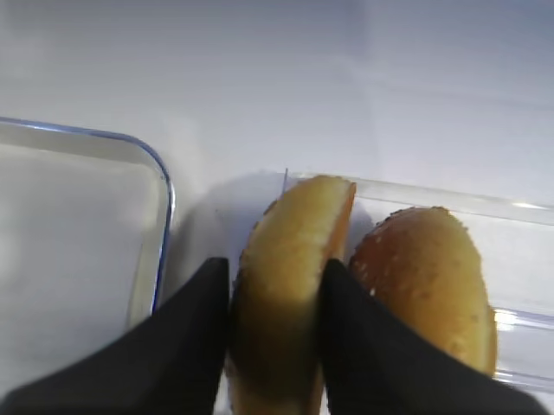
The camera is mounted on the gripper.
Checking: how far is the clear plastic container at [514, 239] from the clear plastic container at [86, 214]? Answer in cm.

They're about 21.1 cm apart.

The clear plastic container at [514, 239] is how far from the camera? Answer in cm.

The clear plastic container at [514, 239] sits about 20.0 cm away.

